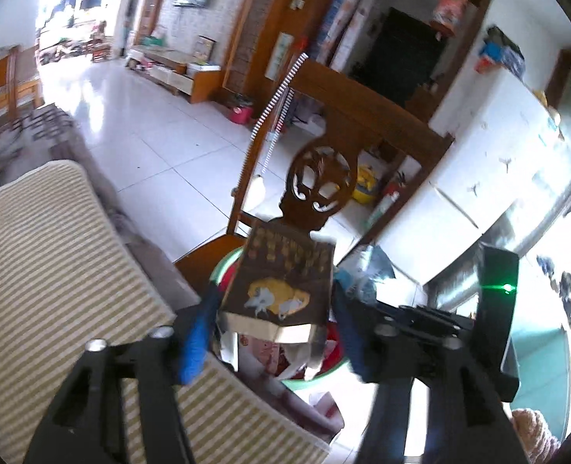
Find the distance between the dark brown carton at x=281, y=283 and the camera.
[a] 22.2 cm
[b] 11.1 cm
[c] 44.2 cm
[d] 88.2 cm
[b]
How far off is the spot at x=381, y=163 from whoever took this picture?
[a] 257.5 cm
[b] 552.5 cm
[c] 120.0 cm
[a]
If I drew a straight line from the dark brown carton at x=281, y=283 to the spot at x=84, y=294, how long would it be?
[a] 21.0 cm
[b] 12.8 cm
[a]
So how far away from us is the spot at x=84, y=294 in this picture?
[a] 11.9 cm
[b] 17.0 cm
[b]
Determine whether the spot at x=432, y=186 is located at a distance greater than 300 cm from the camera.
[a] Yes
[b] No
[b]
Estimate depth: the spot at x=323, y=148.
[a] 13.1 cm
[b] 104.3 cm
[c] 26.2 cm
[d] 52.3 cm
[d]
